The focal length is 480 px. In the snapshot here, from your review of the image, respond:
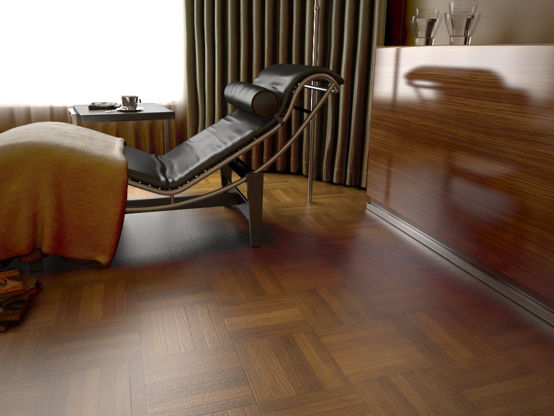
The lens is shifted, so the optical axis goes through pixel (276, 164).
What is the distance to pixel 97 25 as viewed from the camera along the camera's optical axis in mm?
3415

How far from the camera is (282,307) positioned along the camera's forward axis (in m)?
1.64

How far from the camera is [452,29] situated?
2.09 metres

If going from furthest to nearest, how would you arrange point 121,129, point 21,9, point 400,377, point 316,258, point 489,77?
point 121,129
point 21,9
point 316,258
point 489,77
point 400,377

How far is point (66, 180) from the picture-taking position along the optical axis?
184 cm

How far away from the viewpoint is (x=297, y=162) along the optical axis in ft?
11.3

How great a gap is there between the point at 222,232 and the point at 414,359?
1.18 meters

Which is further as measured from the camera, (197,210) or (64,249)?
(197,210)

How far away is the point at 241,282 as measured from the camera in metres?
1.82

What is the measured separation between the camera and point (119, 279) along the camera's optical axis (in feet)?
5.98

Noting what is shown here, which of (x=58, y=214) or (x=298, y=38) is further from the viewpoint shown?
(x=298, y=38)

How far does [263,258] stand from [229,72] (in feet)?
5.71

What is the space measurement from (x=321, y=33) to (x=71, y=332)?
2296mm

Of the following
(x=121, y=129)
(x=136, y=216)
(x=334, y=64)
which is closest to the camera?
(x=136, y=216)

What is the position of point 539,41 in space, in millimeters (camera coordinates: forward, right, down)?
(2063, 1134, -533)

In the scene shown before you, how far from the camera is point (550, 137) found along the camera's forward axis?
152cm

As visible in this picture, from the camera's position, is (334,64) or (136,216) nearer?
(136,216)

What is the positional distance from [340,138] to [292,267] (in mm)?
1342

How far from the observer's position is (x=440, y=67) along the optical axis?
202 centimetres

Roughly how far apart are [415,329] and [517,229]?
0.52m

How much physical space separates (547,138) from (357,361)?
36.3 inches

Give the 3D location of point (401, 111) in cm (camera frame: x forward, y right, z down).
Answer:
(232, 60, -26)

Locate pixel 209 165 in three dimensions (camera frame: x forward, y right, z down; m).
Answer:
(2.04, -0.29, 0.00)
